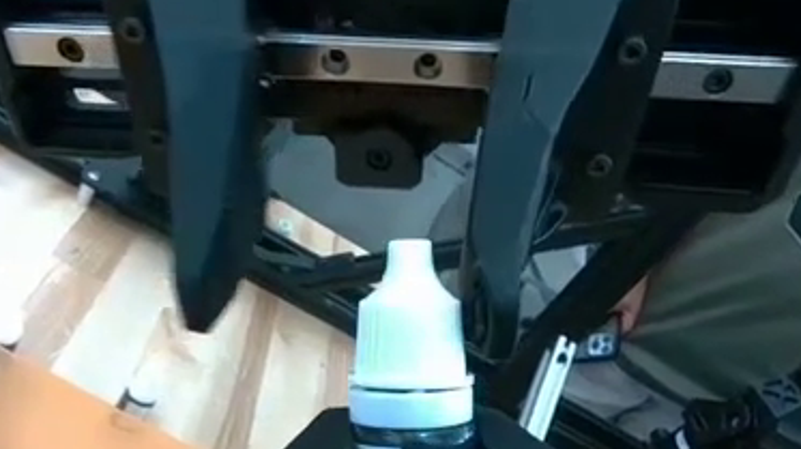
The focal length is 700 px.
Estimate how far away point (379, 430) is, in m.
0.093
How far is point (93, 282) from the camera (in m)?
0.496
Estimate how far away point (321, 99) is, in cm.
16.6
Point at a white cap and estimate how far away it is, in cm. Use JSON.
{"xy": [413, 351], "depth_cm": 9.4}
